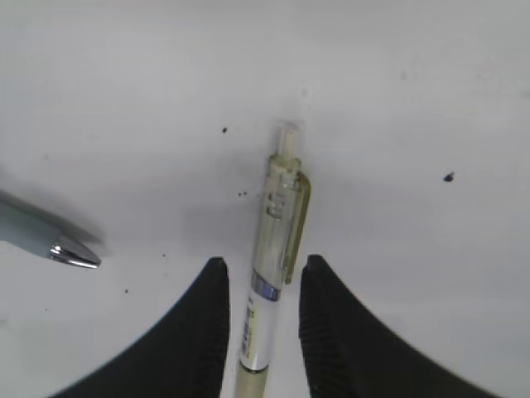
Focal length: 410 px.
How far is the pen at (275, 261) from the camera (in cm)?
14.9
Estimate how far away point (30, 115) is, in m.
0.13
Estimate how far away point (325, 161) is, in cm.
13.9
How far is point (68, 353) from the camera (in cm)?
16.8
